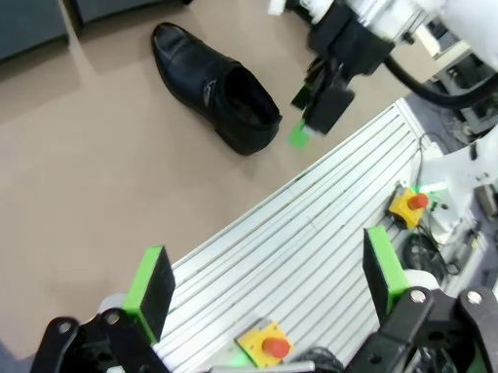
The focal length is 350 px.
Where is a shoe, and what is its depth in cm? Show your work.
Position in the image: (211, 83)
Edges: (192, 108), (235, 60)
Apparent size = √((235 − 192)² + (108 − 60)²) = 64 px
Real size ≈ 10.1 cm
Depth = focal length × real size ÷ apparent size = 350 × 10.1 ÷ 64 = 55.2 cm
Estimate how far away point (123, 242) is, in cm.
45.4
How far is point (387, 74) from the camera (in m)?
0.828
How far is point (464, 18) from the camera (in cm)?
33.0
